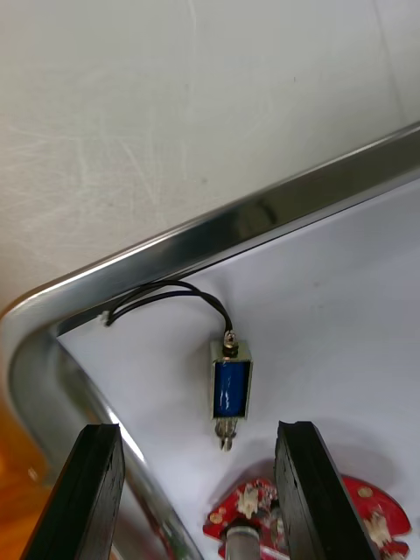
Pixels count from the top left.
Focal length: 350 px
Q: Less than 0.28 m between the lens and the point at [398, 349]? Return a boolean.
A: true
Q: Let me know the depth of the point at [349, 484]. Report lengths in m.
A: Close to 0.14 m.
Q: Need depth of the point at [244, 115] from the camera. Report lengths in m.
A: The camera is 0.12 m from the point at [244, 115].
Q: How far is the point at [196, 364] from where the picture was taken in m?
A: It's about 0.14 m away.
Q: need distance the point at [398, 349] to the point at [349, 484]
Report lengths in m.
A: roughly 0.06 m
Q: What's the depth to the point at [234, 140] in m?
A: Around 0.12 m.
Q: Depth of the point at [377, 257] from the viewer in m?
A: It's about 0.13 m away.
